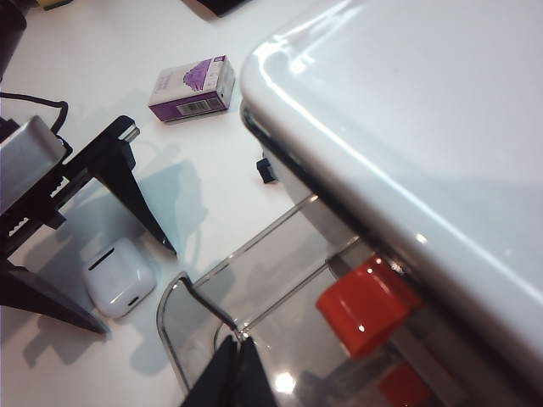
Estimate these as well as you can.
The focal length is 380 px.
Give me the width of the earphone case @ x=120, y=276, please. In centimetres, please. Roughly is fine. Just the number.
4
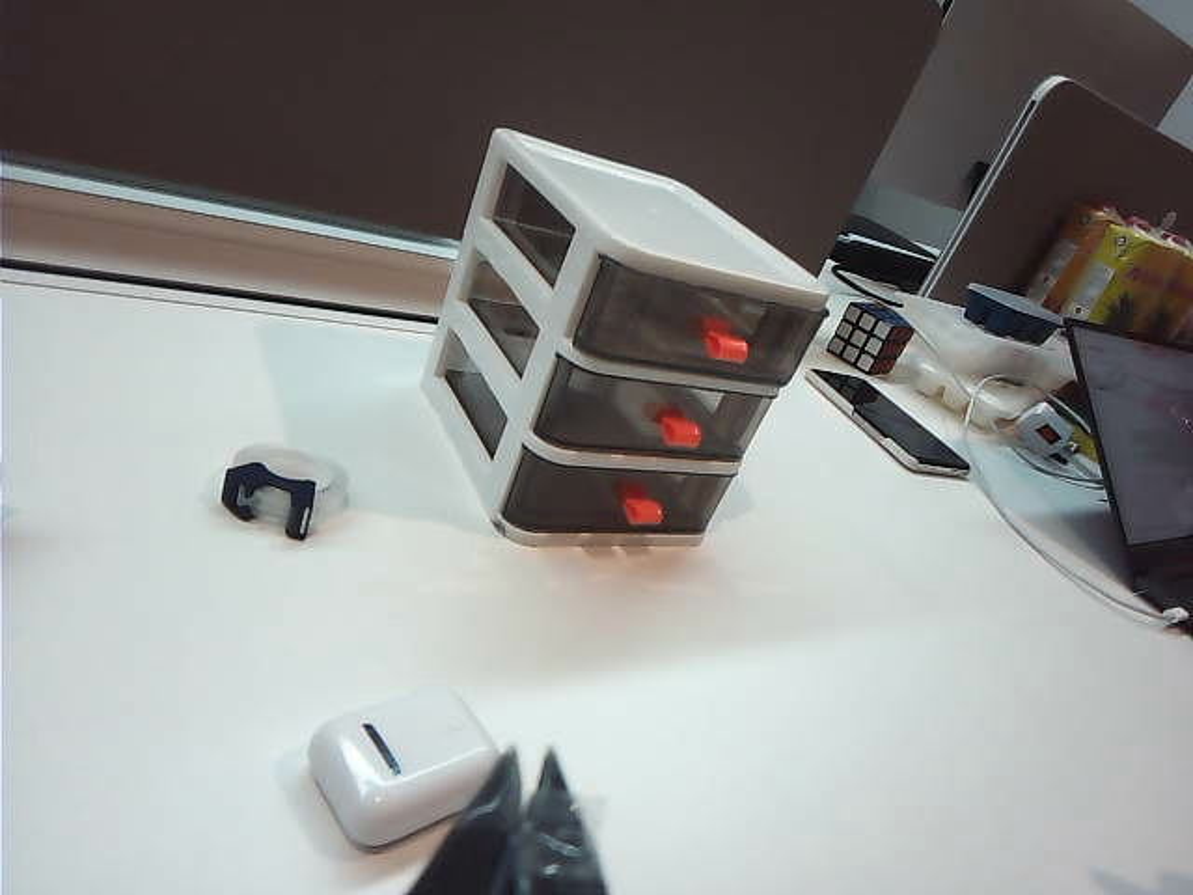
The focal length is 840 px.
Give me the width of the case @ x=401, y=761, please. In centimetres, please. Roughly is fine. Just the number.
5
